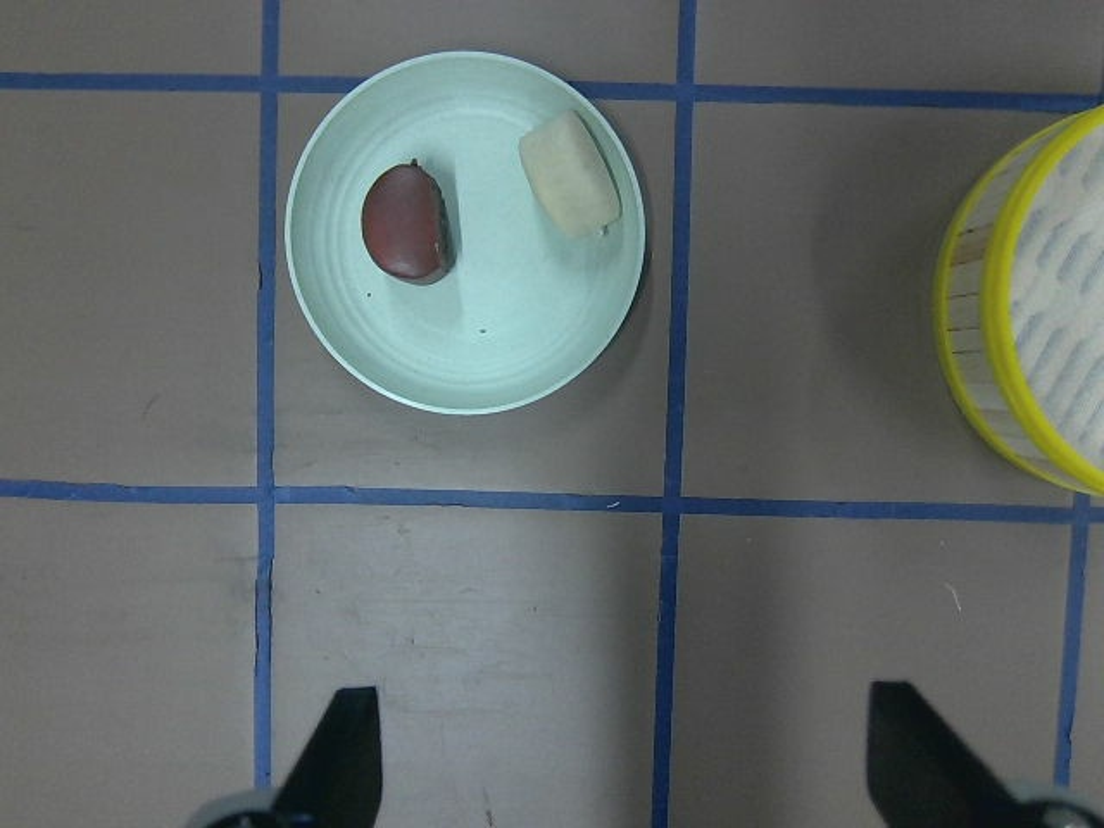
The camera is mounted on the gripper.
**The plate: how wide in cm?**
20.0 cm

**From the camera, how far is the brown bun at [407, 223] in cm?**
42.5 cm

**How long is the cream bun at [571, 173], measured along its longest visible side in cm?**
6.6 cm

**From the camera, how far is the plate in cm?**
46.6 cm

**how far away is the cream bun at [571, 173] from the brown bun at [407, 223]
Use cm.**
9.1 cm

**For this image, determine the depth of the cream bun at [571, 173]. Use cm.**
42.6 cm

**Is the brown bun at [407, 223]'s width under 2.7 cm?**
No

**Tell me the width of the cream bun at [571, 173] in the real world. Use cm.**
4.2 cm

